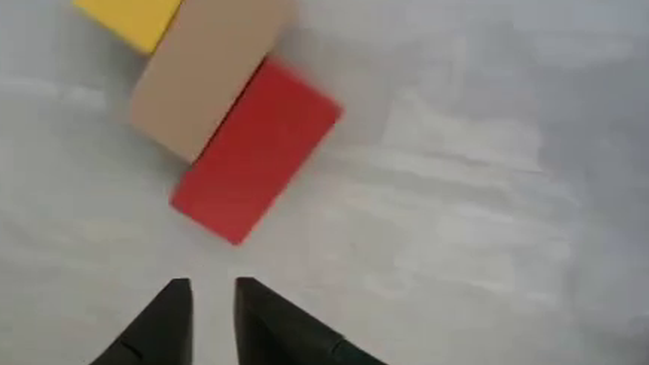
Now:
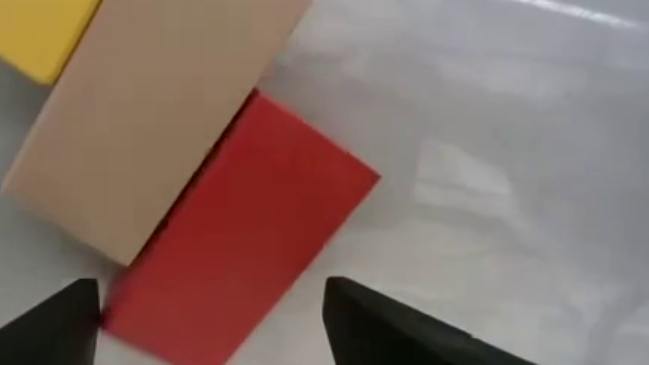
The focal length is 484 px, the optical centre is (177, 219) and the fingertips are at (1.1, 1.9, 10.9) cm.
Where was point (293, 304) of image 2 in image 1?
[289, 196]
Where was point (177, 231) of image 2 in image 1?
[218, 147]
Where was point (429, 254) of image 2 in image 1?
[393, 165]
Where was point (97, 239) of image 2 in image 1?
[175, 148]
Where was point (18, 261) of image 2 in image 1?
[124, 160]
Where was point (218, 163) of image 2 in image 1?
[242, 104]
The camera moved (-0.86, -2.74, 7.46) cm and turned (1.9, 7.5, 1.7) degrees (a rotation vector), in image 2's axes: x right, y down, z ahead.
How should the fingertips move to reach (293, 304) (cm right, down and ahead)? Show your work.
Same point in image 1: (289, 196)
Lens distortion: small
With the camera's turn undone = (289, 196) rotated by (-1.9, -7.5, -1.7) degrees = (223, 210)
Disparity in y = 210 - 304 = -94 px
Pixels from centre = 210 - 219 = -9 px
Depth = (focal length * move down - pixels from centre * move ahead) / disparity = (484 * (-2.74) - (-9) * 7.46) / (-94) = (-1326.16 - (-67.14)) / (-94) = -1259.02 / (-94) = 13.4 cm
Right of the camera = (x - centre x) * depth / focal length = (293 - 177) * 13.4 / 484 = 3.2 cm
Down from the camera = (y - centre y) * depth / focal length = (304 - 219) * 13.4 / 484 = 2.4 cm
From the fingertips = (right, down, depth) - fingertips = (3.2, 2.4, 13.4) - (1.1, 1.9, 10.9) = (2.1, 0.5, 2.5) cm
Between the fingers? no
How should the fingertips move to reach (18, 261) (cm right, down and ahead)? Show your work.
Same point in image 1: (124, 160)
Lens distortion: small
With the camera's turn undone = (124, 160) rotated by (-1.9, -7.5, -1.7) degrees = (57, 178)
Disparity in y = 178 - 261 = -83 px
Pixels from centre = 178 - 219 = -41 px
Depth = (focal length * move down - pixels from centre * move ahead) / disparity = (484 * (-2.74) - (-41) * 7.46) / (-83) = (-1326.16 - (-305.86)) / (-83) = -1020.3 / (-83) = 12.3 cm
Right of the camera = (x - centre x) * depth / focal length = (18 - 177) * 12.3 / 484 = -4.0 cm
Down from the camera = (y - centre y) * depth / focal length = (261 - 219) * 12.3 / 484 = 1.1 cm
From the fingertips = (right, down, depth) - fingertips = (-4.0, 1.1, 12.3) - (1.1, 1.9, 10.9) = (-5.1, -0.8, 1.4) cm
Between the fingers? no
